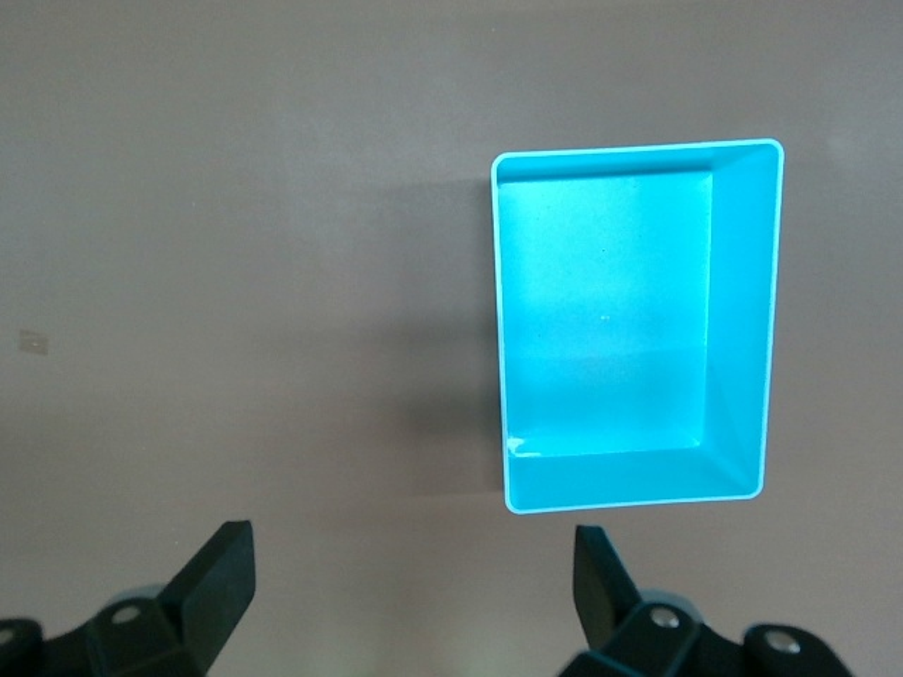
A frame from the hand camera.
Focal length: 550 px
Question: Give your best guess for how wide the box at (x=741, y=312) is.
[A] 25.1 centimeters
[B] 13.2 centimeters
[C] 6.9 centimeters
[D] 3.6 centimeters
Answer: A

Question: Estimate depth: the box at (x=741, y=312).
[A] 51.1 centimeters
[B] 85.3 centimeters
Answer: A

